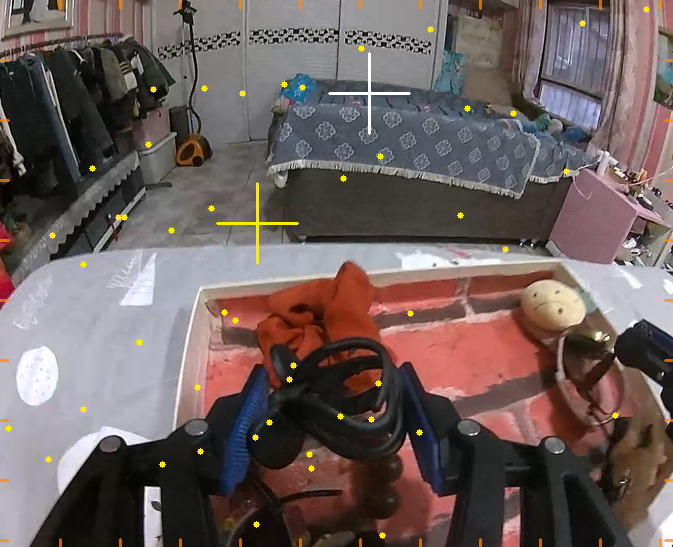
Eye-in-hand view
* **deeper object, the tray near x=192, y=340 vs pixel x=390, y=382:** the tray near x=192, y=340
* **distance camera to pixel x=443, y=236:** 160.1 centimeters
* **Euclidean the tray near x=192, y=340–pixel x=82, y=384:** 10.4 centimeters
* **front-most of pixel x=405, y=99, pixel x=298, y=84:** pixel x=298, y=84
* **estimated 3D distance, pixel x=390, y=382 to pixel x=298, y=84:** 262.8 centimeters
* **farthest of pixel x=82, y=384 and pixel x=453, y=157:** pixel x=453, y=157
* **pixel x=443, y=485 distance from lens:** 5.8 centimeters
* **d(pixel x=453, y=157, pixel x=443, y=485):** 145.4 centimeters
